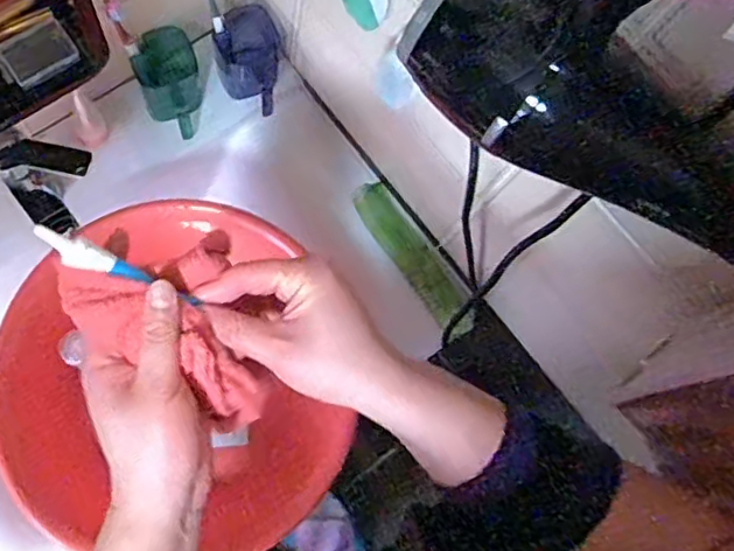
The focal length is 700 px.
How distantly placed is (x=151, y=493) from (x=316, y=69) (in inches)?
24.10

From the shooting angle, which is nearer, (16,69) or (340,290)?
(340,290)

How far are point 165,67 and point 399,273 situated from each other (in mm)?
386

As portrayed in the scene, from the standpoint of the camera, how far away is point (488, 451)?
41.1 centimetres

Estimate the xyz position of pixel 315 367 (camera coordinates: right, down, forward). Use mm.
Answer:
(-31, 51, 397)

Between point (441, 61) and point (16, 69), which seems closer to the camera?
point (441, 61)

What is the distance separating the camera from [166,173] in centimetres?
92.4

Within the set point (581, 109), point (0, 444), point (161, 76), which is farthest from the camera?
point (161, 76)

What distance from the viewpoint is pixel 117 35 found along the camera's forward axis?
75.1 cm

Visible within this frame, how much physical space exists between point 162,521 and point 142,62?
60.3 cm

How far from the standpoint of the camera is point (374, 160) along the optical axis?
2.893 ft

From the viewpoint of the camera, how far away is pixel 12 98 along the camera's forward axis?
0.56 meters

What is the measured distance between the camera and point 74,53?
1.885 ft

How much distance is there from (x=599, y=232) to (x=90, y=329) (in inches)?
16.22

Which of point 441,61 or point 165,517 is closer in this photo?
point 165,517

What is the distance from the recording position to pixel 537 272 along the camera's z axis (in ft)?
2.37

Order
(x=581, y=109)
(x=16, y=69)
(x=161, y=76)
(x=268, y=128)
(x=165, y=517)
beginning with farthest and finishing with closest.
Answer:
(x=268, y=128) → (x=161, y=76) → (x=16, y=69) → (x=581, y=109) → (x=165, y=517)

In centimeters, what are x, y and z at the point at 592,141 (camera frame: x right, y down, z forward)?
(12.5, -7.6, 41.0)

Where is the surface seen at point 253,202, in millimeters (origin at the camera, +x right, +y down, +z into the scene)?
(-158, -101, 945)

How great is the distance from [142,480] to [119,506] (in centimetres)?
1.8

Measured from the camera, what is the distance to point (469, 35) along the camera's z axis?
1.335 feet

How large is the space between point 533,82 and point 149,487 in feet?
1.00

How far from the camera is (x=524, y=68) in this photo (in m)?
0.41
